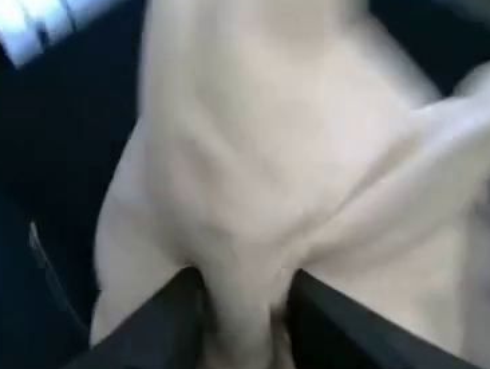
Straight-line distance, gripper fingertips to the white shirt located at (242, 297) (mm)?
approx 15 millimeters
